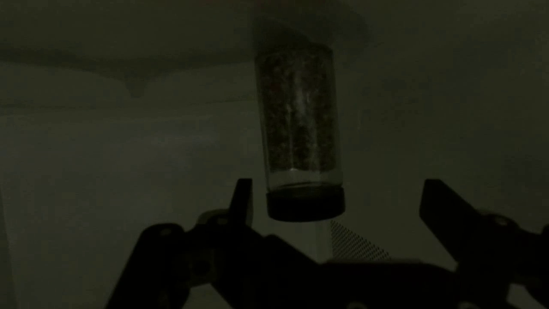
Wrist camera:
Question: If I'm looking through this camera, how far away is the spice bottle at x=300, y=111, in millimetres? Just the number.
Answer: 156

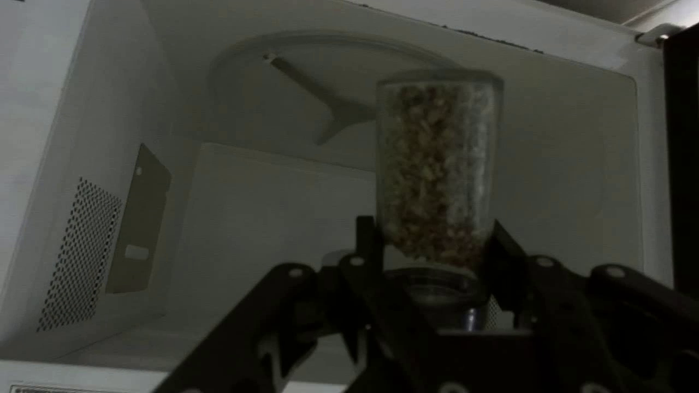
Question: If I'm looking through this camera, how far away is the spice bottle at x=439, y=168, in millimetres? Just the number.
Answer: 130

